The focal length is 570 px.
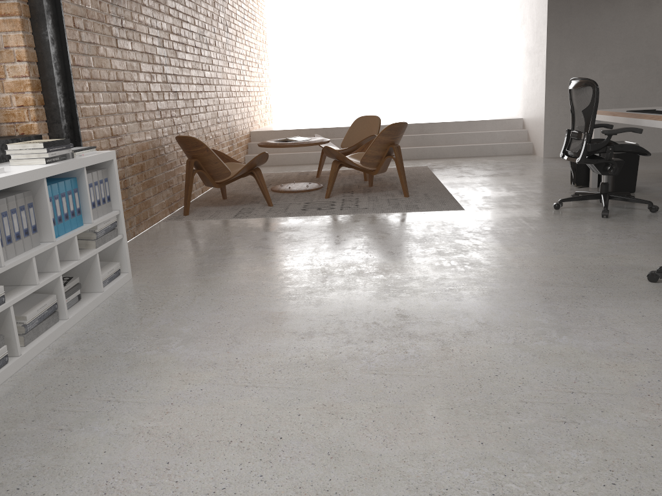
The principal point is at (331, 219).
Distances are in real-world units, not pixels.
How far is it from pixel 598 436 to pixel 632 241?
7.97 feet

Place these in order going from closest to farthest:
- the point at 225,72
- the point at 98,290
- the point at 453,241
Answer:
the point at 98,290 → the point at 453,241 → the point at 225,72

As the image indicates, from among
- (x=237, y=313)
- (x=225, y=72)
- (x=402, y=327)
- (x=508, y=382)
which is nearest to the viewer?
(x=508, y=382)

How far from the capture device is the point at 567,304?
2791 millimetres

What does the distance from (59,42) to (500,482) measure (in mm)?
3381

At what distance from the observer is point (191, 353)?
247cm

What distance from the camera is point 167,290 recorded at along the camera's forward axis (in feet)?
10.9

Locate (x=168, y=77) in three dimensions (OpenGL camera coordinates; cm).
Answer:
(-159, 138, -559)

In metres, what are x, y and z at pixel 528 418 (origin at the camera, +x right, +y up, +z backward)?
(0.64, -0.65, -1.86)

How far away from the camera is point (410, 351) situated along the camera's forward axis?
238cm

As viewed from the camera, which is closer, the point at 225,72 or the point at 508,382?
the point at 508,382

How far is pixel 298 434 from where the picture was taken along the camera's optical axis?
6.04 feet

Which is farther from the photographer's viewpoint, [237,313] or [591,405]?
[237,313]

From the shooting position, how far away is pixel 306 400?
2.04 m

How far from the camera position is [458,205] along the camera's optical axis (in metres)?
5.25

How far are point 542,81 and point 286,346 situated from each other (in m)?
6.94

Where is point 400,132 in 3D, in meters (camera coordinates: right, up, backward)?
(0.69, 0.87, -5.71)

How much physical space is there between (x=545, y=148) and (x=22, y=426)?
25.1ft

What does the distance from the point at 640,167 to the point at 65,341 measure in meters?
6.59

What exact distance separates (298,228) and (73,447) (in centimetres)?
297

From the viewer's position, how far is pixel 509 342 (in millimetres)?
2415

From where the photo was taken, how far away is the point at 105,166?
3387mm

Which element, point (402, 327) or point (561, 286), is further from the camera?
point (561, 286)
